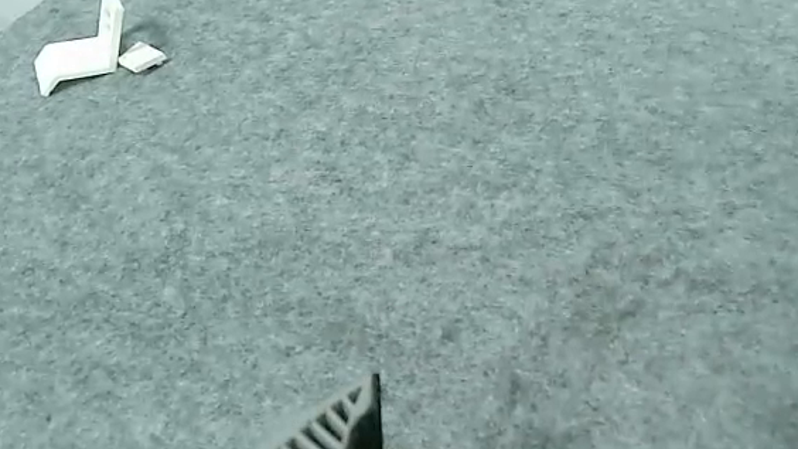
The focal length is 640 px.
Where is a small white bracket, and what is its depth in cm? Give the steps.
Position in the image: (75, 58)
Opposite edges: (45, 95), (124, 10)
Size in pixels = sqrt((124 - 45)^2 + (95 - 10)^2) = 116 px
True size ≈ 5.9 cm
Depth = focal length * true size / size in pixels = 640 * 5.9 / 116 = 32.6 cm
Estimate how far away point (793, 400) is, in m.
0.19
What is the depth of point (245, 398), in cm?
21.0
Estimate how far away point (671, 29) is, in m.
0.30
